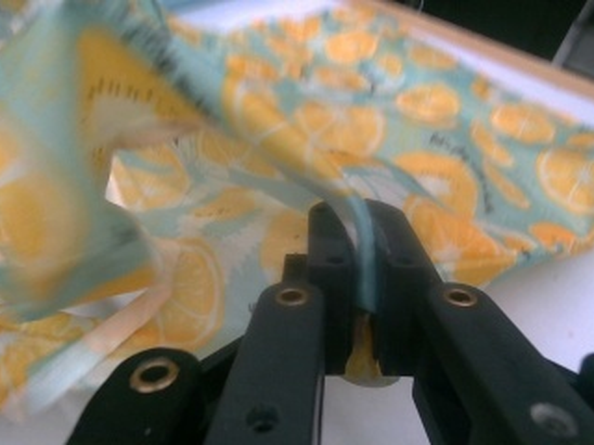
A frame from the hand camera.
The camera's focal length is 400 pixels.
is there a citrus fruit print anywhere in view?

Yes, there are citrus slices printed on the patterned material.

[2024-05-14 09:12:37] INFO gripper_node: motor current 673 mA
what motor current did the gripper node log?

The gripper node logged a motor current of 673 mA.

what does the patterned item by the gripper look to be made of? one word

Fabric

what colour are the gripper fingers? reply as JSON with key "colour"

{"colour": "black"}

Can you tell me which is farther away, the point at x=427, y=403 or the fabric at x=448, y=121?

the fabric at x=448, y=121

In this image, which is closer: the point at x=422, y=295 or the point at x=459, y=145?

the point at x=422, y=295

